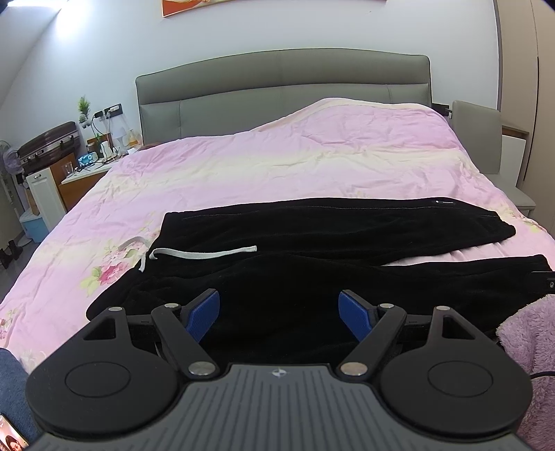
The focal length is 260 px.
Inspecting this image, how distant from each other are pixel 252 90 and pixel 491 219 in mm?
1336

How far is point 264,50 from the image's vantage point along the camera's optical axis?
50.92 inches

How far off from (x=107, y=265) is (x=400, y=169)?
91.2 cm

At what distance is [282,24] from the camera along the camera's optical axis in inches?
47.01

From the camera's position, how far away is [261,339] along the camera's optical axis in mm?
357

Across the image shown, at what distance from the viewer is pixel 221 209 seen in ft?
2.148

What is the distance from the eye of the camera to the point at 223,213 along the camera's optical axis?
63.9 centimetres

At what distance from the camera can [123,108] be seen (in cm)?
147.8

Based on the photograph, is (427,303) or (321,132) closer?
(427,303)

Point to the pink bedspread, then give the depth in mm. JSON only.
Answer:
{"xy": [312, 162], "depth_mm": 876}

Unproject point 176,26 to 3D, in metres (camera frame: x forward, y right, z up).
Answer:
(1.178, -0.670, 1.334)

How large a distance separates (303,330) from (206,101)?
4.676 ft

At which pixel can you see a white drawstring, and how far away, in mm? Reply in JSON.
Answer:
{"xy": [205, 255], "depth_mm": 509}

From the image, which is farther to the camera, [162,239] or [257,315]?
[162,239]

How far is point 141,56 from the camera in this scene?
127.7cm

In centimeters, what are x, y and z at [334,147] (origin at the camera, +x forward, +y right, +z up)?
(99.5, 22.8, 34.1)

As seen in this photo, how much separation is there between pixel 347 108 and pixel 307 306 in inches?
43.12

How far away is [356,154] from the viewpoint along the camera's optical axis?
0.922m

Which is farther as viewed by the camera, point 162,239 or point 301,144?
point 301,144

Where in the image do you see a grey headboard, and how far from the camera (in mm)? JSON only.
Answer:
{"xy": [284, 83], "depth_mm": 1304}
